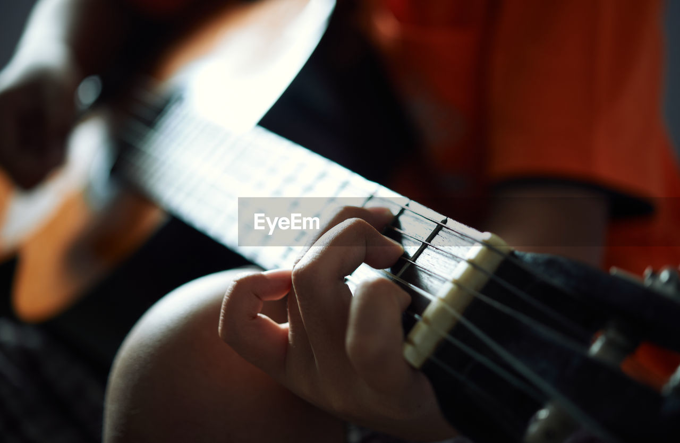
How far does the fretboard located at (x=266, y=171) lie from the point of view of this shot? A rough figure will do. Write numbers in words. Twenty-eight centimetres
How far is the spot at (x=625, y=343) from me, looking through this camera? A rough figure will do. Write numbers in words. Fifteen centimetres
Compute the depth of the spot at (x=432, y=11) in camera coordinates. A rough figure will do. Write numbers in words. Thirty-seven centimetres
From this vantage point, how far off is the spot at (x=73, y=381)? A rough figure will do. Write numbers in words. Thirty-six centimetres
